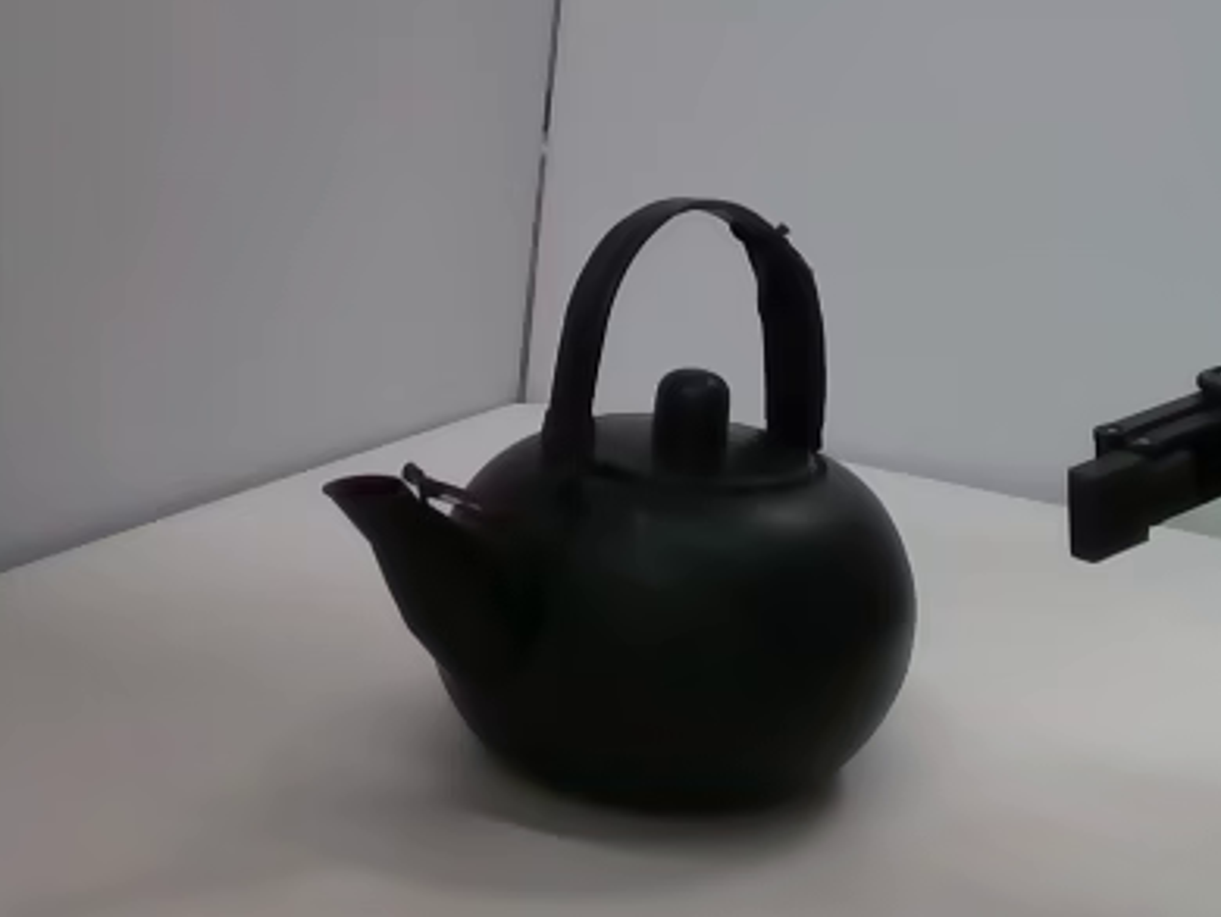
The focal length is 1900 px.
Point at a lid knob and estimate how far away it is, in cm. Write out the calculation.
Pixel: (690, 405)
Endpoints: (690, 370), (690, 474)
Apparent span = 474 − 370 = 104 px
True span ≈ 2.9 cm
Distance = focal length × true span / apparent span = 1900 × 2.9 / 104 = 53.0 cm
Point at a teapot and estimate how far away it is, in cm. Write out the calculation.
Pixel: (665, 602)
Endpoints: (557, 362), (813, 789)
Apparent span = √((813 − 557)² + (789 − 362)²) = 498 px
True span ≈ 13.2 cm
Distance = focal length × true span / apparent span = 1900 × 13.2 / 498 = 50.4 cm
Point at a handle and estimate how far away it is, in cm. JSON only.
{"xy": [790, 302], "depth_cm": 54.1}
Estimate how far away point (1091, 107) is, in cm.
82.7
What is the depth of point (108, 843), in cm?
45.5
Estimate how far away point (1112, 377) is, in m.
0.845
